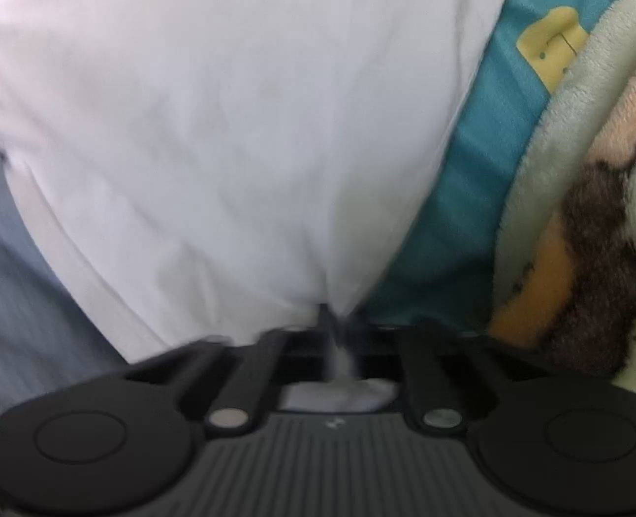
Question: Find the depth of the surface at column 615, row 206. Give it in centimetres.
Answer: Roughly 8.4 centimeters.

Question: Checking: how far is the surface at column 29, row 146 from my camera right now, in centimetres?
Answer: It's 16.0 centimeters away.

Question: What's the distance to the surface at column 540, row 386 from the camera position, in centimetres?
Answer: That's 6.1 centimeters.

Question: What's the range from the camera to the surface at column 66, row 142, in centimetres?
Answer: Its depth is about 15.6 centimeters.

Question: Is the camera more than 6.9 centimeters away from the surface at column 271, row 183? (yes/no)
Answer: Yes.

Question: Would you say the surface at column 473, row 71 or the surface at column 407, row 329 is farther from the camera?
Answer: It's the surface at column 473, row 71.

